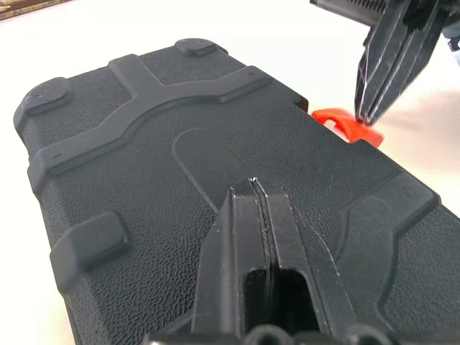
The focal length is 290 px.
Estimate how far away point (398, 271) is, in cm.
10.0
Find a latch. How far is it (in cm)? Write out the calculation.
Pixel: (344, 122)
Endpoints: (321, 109), (378, 146)
Apparent span = sqrt((378 - 321)^2 + (146 - 109)^2) = 68 px
True span ≈ 3.6 cm
Depth = focal length * true span / apparent span = 290 * 3.6 / 68 = 15.4 cm
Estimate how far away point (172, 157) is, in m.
0.130
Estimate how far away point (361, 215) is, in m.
0.110
